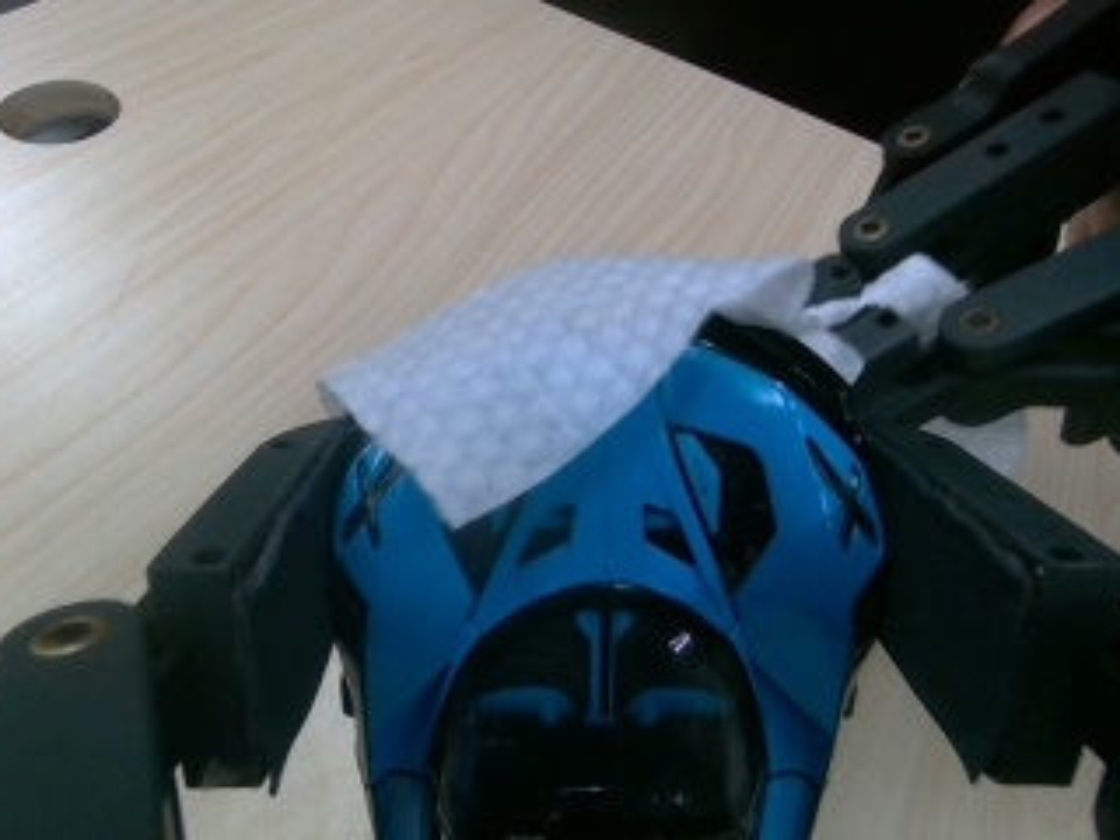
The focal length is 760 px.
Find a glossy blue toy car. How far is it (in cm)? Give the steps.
Position in the image: (600, 642)
Edge pixels: (337, 588), (865, 583)
Span in the image = √((865 − 337)² + (588 − 583)²) = 528 px
True span ≈ 5.7 cm
Depth = focal length × true span ÷ span in the image = 760 × 5.7 ÷ 528 = 8.2 cm
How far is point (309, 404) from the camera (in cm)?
25.5
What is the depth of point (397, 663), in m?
0.081
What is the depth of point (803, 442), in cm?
7.9
